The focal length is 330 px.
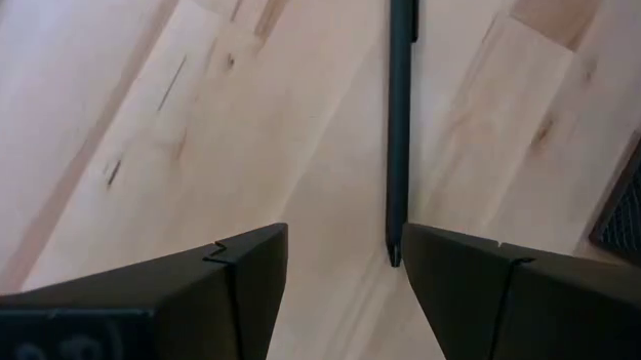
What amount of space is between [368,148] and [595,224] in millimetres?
118

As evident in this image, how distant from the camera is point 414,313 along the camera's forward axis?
15.6 centimetres

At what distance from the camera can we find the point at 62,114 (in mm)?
148

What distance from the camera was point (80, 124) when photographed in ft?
0.49

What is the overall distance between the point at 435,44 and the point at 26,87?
0.19 meters

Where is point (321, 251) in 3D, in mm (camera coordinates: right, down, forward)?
(0, 33, 154)

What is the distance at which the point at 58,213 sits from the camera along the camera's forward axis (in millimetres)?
148

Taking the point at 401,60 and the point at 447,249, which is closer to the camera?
the point at 447,249

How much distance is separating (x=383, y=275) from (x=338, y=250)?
0.02 m

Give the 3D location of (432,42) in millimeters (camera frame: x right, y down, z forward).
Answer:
(53, -65, 157)

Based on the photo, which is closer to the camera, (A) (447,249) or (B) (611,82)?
(A) (447,249)

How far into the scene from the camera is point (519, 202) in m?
0.16

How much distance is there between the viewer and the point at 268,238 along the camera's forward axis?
0.273 ft

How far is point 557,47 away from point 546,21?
0.01 m

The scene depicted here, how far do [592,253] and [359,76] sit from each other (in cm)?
14.2

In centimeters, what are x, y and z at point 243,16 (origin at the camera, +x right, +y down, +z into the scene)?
(-3.5, -7.5, 15.2)

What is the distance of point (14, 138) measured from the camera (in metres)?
0.15

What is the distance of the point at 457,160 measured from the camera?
157mm

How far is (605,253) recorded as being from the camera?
0.16 m

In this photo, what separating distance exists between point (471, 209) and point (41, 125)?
0.659 ft
